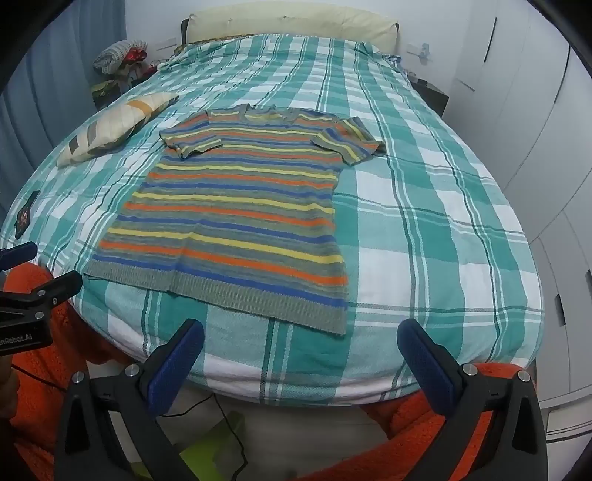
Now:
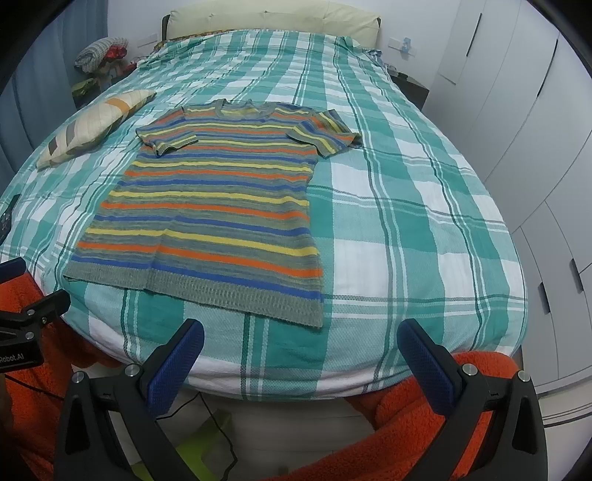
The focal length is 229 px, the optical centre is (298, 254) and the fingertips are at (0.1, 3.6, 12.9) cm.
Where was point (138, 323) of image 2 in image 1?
[159, 324]
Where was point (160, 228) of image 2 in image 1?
[185, 230]
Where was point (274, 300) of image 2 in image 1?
[299, 306]
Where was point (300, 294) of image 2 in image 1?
[324, 301]
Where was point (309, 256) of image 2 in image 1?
[334, 263]
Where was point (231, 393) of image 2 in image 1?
[249, 396]
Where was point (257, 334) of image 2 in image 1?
[280, 339]
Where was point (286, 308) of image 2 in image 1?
[310, 314]
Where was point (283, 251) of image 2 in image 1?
[309, 258]
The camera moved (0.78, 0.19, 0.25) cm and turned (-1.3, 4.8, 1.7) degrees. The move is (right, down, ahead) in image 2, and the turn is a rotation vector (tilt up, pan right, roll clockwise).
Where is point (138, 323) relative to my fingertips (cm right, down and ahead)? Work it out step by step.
Same point in image 1: (159, 324)
Lens distortion: too large to triangulate
Depth ≈ 23.1 cm
Right of the camera ≈ -20.6 cm
Down from the camera ≈ 8.9 cm
Offset = (right, down, depth) - fingertips = (-20.6, 8.9, 23.1) - (0.1, 3.6, 12.9) = (-20.7, 5.3, 10.2) cm
Would closing now pinch that exact spot? no
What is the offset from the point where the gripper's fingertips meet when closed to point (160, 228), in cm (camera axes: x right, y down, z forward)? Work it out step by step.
Same point in image 1: (185, 230)
Lens distortion: too large to triangulate
Depth ≈ 27.7 cm
Right of the camera ≈ -19.3 cm
Down from the camera ≈ -3.7 cm
Offset = (right, down, depth) - fingertips = (-19.3, -3.7, 27.7) - (0.1, 3.6, 12.9) = (-19.4, -7.3, 14.8) cm
Would closing now pinch that exact spot? no
